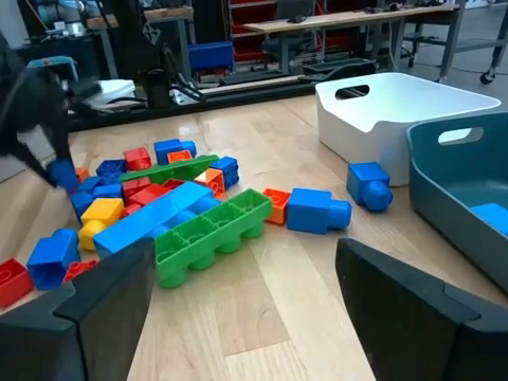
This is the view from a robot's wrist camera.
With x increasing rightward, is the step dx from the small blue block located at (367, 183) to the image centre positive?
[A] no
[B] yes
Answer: A
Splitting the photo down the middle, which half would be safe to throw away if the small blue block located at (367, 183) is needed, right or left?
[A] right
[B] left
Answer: B
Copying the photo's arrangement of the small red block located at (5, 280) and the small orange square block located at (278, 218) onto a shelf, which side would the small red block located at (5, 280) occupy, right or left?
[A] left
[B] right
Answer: A
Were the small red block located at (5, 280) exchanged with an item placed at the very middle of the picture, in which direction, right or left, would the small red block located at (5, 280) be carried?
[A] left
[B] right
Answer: B
